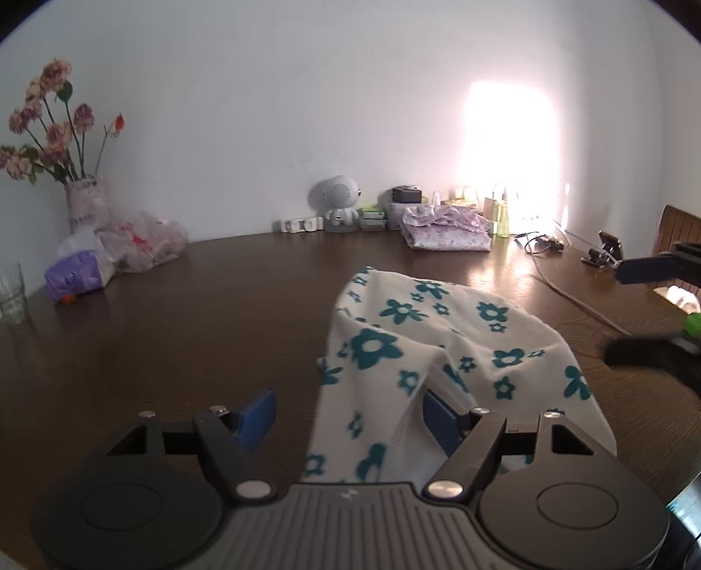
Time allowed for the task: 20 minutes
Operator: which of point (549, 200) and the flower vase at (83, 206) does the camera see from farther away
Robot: point (549, 200)
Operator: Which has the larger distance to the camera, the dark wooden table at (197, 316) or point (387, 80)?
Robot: point (387, 80)
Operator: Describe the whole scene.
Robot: A black gripper with blue tips reaches over a dark wooden table where a white cloth with teal flowers lies crumpled. Pink flowers in a vase and some plastic packaging are on the left, and various small items sit along the back near a pale wall. Bright light shines on the wall at the right.
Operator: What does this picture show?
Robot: It shows a gripper at a dark wooden table with a flower-patterned cloth on it and assorted household items around the edges.
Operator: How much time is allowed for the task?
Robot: The time allowed is 20 minutes.
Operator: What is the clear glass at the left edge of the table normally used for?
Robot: It is normally used for drinking.
